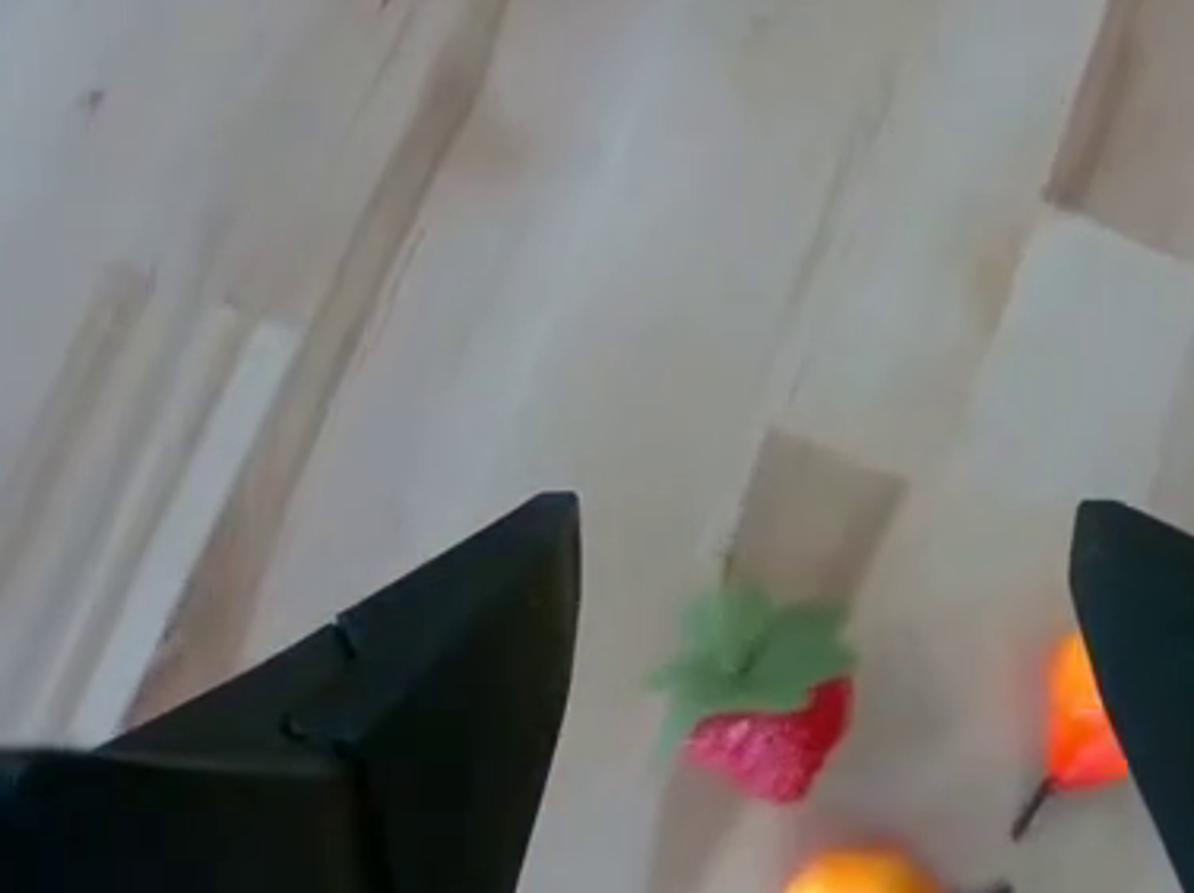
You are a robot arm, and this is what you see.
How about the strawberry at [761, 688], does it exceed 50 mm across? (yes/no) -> No.
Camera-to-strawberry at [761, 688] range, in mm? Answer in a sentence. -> I'd say 185 mm.
